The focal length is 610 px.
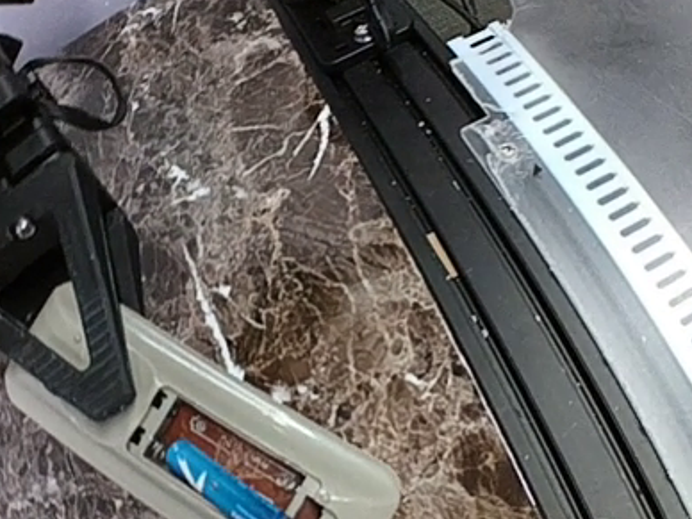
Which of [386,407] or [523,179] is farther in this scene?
[523,179]

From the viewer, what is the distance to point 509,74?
1.168ft

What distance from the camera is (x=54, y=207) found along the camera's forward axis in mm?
172

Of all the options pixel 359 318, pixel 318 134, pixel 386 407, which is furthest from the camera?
pixel 318 134

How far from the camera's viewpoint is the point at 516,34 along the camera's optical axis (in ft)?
1.215

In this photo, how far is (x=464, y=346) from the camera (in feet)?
0.949

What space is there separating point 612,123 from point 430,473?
21.4 centimetres

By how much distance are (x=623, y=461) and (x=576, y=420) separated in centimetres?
2.9

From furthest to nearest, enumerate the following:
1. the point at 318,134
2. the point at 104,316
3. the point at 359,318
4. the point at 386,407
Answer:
the point at 318,134 → the point at 359,318 → the point at 386,407 → the point at 104,316

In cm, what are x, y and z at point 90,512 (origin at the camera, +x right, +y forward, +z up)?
(-14.3, 30.1, -14.1)

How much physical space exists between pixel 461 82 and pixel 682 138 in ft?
0.452

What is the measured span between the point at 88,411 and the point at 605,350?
22.1 centimetres

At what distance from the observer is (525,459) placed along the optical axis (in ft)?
0.840

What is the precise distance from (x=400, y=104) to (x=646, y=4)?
0.185 meters

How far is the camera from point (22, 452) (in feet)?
1.091

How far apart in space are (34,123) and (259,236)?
0.189 m

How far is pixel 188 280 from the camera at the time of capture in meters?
0.355

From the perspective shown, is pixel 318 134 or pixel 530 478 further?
pixel 318 134

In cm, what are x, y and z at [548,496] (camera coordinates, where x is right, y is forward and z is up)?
(9.0, 24.4, -10.2)

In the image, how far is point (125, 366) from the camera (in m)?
0.171

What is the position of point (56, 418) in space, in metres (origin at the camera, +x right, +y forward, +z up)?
(-0.091, 0.174, -0.050)

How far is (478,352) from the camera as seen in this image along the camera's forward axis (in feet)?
0.938

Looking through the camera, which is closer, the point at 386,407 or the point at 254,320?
the point at 386,407
